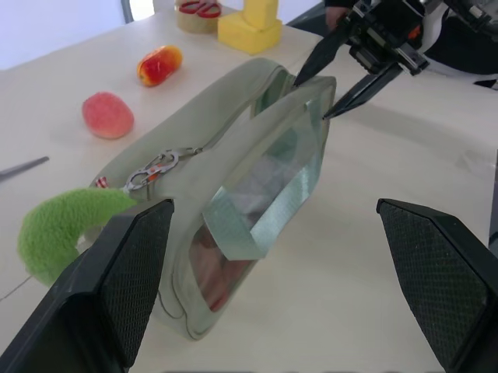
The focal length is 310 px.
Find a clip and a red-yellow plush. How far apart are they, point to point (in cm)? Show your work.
Clip: at (151, 169), depth ≈ 19.6 cm
Red-yellow plush: at (159, 64), depth ≈ 52.0 cm
Difference across the image ≈ 21.6 cm
Depth difference = 52.0 − 19.6 = 32.4 cm
Distance = √(difference across the image² + depth difference²) = √(21.6² + 32.4²) = 38.9 cm
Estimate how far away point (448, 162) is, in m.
0.45
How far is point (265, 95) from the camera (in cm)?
27.9
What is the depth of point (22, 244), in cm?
14.0
